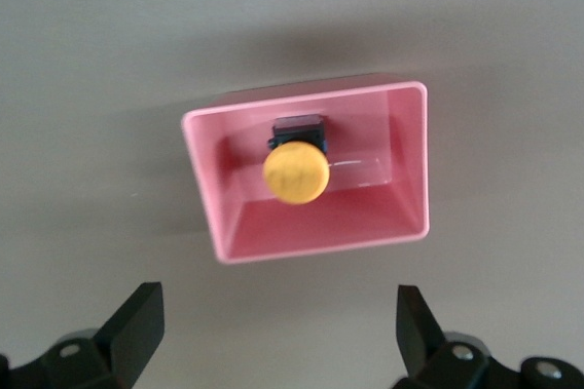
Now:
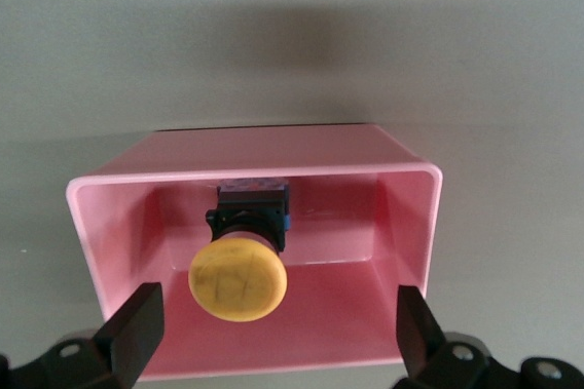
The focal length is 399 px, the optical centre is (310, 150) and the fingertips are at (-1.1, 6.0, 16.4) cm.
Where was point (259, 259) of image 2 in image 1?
[309, 154]
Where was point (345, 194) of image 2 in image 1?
[365, 130]
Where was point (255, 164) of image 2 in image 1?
[299, 94]
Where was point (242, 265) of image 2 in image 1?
[298, 158]
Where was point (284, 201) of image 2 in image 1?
[321, 130]
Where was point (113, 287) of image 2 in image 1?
[213, 191]
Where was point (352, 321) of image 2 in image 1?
[377, 218]
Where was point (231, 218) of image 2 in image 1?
[286, 139]
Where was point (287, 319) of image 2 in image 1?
[331, 221]
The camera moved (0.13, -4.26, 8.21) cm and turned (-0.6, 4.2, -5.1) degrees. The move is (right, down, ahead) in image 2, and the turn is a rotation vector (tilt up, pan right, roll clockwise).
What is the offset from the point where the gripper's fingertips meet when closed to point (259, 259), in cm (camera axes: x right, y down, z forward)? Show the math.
Match in image 1: (309, 154)
Lens distortion: small
With the camera's turn undone = (309, 154) rotated by (0.6, -4.2, 5.1) degrees = (280, 148)
Parallax in y = 148 − 259 = -111 px
Pixels from centre = 148 − 150 = -2 px
Depth = (focal length × move down − pixels from centre × move ahead) ÷ parallax = (399 × (-4.26) − (-2) × 8.21) ÷ (-111) = (-1699.74 − (-16.42)) ÷ (-111) = -1683.32 ÷ (-111) = 15.2 cm
Right of the camera = (x − centre x) × depth ÷ focal length = (259 − 310) × 15.2 ÷ 399 = -1.9 cm
Down from the camera = (y − centre y) × depth ÷ focal length = (259 − 150) × 15.2 ÷ 399 = 4.2 cm
Offset = (right, down, depth) − fingertips = (-1.9, 4.2, 15.2) − (-1.1, 6.0, 16.4) = (-0.8, -1.8, -1.2) cm
Would closing now pinch that exact spot? no
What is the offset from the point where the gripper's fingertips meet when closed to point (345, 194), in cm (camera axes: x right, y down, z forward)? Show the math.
Match in image 1: (365, 130)
Lens distortion: small
With the camera's turn undone = (365, 130) rotated by (0.6, -4.2, 5.1) degrees = (337, 130)
Parallax in y = 130 − 194 = -64 px
Pixels from centre = 130 − 150 = -20 px
Depth = (focal length × move down − pixels from centre × move ahead) ÷ parallax = (399 × (-4.26) − (-20) × 8.21) ÷ (-64) = (-1699.74 − (-164.2)) ÷ (-64) = -1535.54 ÷ (-64) = 24.0 cm
Right of the camera = (x − centre x) × depth ÷ focal length = (345 − 310) × 24.0 ÷ 399 = 2.1 cm
Down from the camera = (y − centre y) × depth ÷ focal length = (194 − 150) × 24.0 ÷ 399 = 2.6 cm
Offset = (right, down, depth) − fingertips = (2.1, 2.6, 24.0) − (-1.1, 6.0, 16.4) = (3.2, -3.4, 7.6) cm
Would closing now pinch that exact spot? no
